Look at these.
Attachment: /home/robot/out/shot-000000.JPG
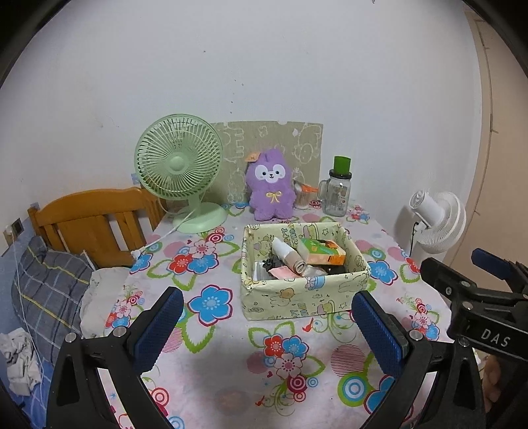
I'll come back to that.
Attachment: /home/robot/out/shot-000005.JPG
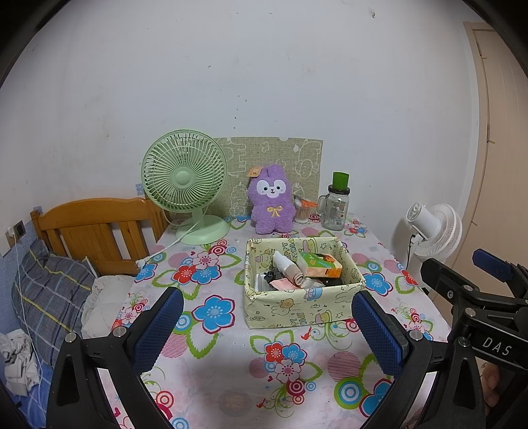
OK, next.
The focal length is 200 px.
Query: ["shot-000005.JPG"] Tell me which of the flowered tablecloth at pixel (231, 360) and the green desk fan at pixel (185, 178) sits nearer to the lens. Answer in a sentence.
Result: The flowered tablecloth is nearer.
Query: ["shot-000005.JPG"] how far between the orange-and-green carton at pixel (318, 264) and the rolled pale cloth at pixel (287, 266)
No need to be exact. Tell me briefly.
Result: Approximately 2 inches.
